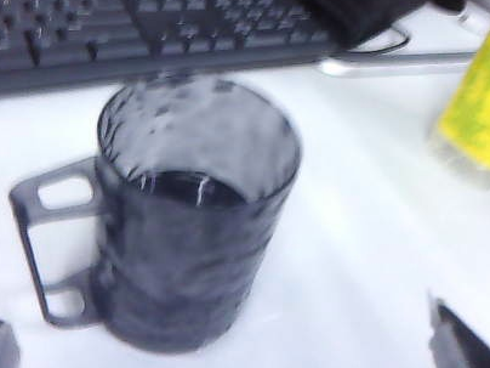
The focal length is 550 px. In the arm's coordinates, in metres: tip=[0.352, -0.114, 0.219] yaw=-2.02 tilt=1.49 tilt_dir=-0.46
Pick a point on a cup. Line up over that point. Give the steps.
Cup: pixel (193, 211)
Where the gripper would land: below the image
Gap right in the image ≈ -0.008 m
Gap up in the image ≈ 0.072 m
Image right, in the arm's axes = (cos(yaw), sin(yaw)) = (cos(-2.02), sin(-2.02)) = (-0.434, -0.901)
Image up, in the arm's axes = (-sin(yaw), cos(yaw)) = (0.901, -0.434)
Move = gap right * image right + gap up * image up = -0.008 * (-0.434, -0.901) + 0.072 * (0.901, -0.434) = (0.068, -0.024) m
Goal = tip + move = (0.352, -0.114) + (0.068, -0.024) = (0.420, -0.138) m
Distance to move = sqrt(0.068^2 + (-0.024)^2) = 0.072 m
Lined up before the move (within 0.02 m)? 0.072 >= 0.02, so no
